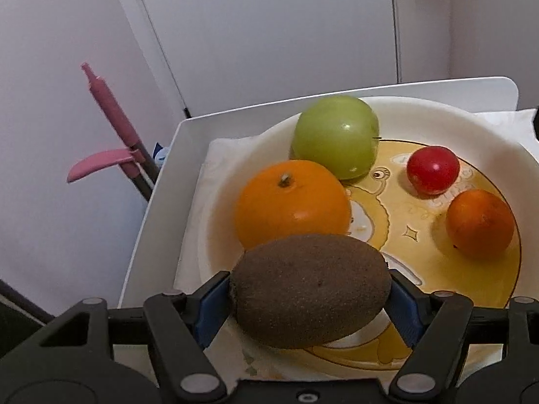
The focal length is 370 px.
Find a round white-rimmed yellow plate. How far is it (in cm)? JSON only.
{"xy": [401, 224], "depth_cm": 21.6}
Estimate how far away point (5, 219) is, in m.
0.504
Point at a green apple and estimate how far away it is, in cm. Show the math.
Position in the image: (336, 133)
Endpoints: (300, 115), (376, 152)
Size in the image = √((376 − 300)² + (152 − 115)²) = 85 px
Physical size ≈ 5.2 cm
Distance = focal length × physical size / size in the image = 370 × 5.2 / 85 = 22.6 cm
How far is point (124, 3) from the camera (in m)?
0.939
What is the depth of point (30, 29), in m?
0.567
